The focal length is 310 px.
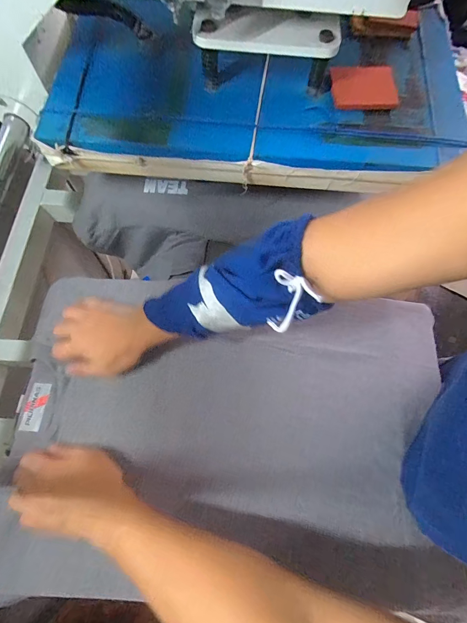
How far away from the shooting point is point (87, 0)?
1.547ft

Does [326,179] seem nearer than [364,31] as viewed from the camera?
Yes

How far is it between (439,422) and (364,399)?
97 millimetres

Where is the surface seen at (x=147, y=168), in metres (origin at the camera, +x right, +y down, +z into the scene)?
(-0.123, -0.204, 0.468)

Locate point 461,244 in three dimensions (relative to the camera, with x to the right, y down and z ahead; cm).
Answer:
(15.5, -4.4, 20.8)

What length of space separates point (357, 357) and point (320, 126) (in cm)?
32.9

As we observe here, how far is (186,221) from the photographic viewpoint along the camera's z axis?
578 mm

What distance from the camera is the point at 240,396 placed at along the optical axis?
1.381ft

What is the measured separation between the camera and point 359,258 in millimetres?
256

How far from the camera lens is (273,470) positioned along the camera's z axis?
38.2 cm

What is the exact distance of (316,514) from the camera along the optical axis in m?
0.359

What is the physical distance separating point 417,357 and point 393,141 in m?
0.310

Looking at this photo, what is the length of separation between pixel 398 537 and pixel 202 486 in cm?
24.7

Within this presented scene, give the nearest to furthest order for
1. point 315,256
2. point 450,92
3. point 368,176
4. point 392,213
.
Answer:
1. point 392,213
2. point 315,256
3. point 368,176
4. point 450,92

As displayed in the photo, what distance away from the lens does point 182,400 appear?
414 mm

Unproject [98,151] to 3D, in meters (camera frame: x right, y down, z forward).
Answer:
(-0.182, -0.214, 0.445)

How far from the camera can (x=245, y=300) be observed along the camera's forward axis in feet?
1.001

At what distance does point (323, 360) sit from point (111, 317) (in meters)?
0.302

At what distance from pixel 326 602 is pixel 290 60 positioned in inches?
22.98

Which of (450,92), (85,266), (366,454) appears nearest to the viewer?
(366,454)

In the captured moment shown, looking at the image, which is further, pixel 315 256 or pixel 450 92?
pixel 450 92

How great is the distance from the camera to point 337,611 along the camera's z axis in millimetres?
201

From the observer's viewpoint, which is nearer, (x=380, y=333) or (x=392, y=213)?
(x=392, y=213)
